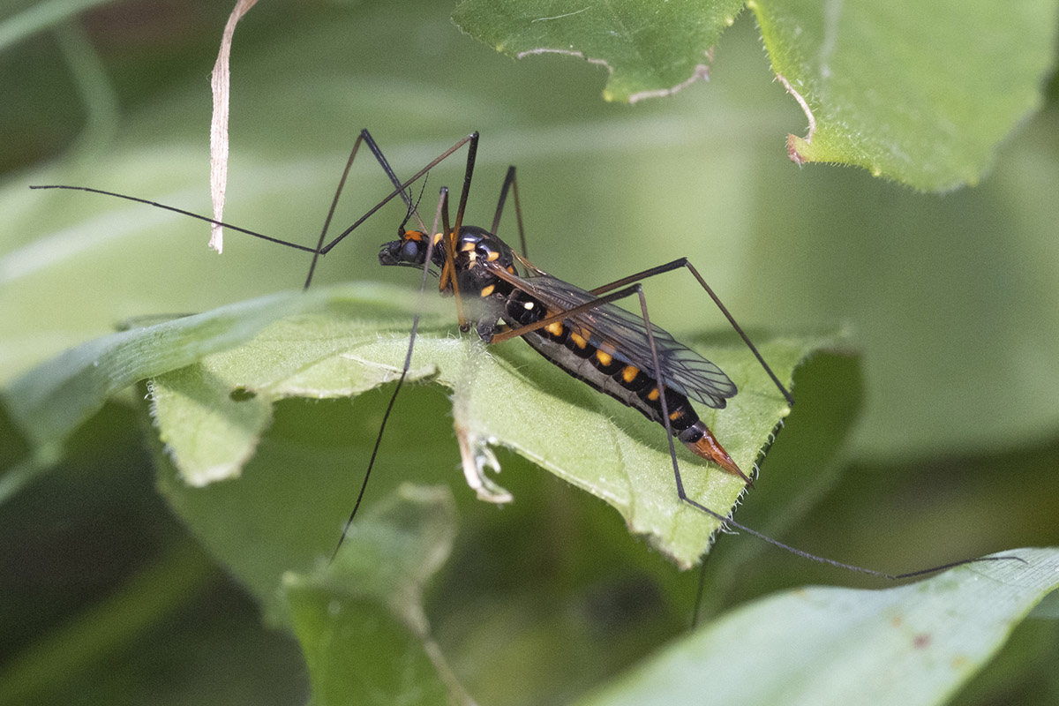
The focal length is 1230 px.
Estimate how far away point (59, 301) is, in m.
0.060
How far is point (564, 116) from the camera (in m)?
0.065
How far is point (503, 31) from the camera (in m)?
0.043
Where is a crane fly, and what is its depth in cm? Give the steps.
Position in the image: (550, 322)
Edge pixels: (68, 189), (995, 559)
Size in pixels = sqrt((995 - 68)^2 + (559 - 189)^2) = 998 px
Real size: about 4.2 cm
Depth = focal length * real size / size in pixels = 1230 * 4.2 / 998 = 5.2 cm
